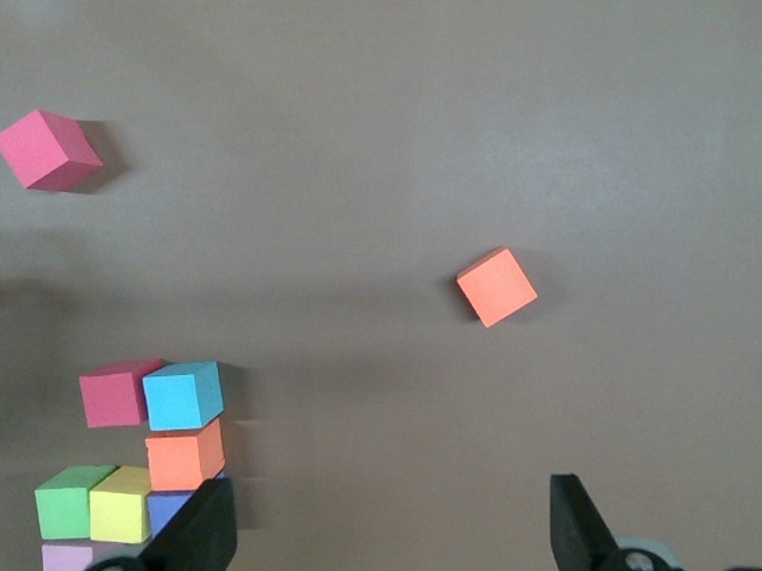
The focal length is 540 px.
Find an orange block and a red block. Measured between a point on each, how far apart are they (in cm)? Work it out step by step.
Orange block: at (496, 285), depth ≈ 55.1 cm
Red block: at (113, 393), depth ≈ 57.8 cm
Difference across the image ≈ 42.8 cm
Depth difference = 57.8 - 55.1 = 2.7 cm
Straight-line distance = √(difference across the image² + depth difference²) = √(42.8² + 2.7²) = 42.9 cm
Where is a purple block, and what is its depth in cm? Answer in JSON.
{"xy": [67, 557], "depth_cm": 60.8}
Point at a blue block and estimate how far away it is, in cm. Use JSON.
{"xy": [183, 393], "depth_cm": 58.0}
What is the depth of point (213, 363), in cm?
62.8
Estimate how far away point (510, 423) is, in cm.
62.9
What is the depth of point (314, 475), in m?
0.649
